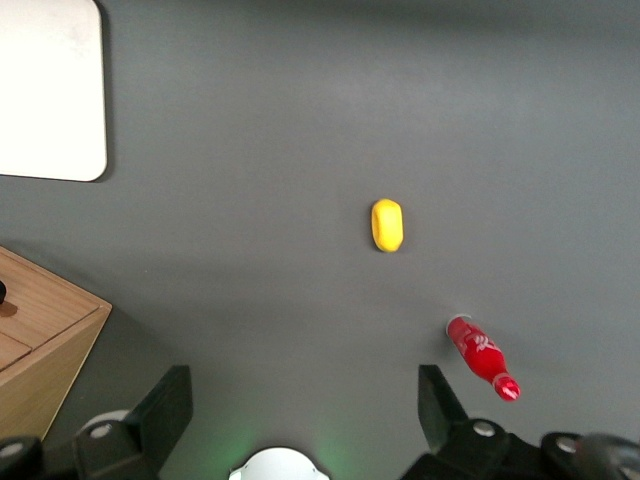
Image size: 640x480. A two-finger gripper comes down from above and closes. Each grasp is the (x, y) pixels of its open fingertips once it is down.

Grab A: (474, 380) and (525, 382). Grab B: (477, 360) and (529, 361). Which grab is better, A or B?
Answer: A

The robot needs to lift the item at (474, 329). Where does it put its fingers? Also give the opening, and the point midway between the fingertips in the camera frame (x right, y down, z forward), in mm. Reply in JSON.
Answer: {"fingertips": [[483, 387], [512, 365]], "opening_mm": 49, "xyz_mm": [231, 182, 510]}

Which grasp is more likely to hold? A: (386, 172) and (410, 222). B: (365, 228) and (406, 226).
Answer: B

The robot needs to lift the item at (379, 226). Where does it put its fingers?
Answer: [[365, 226], [405, 222]]

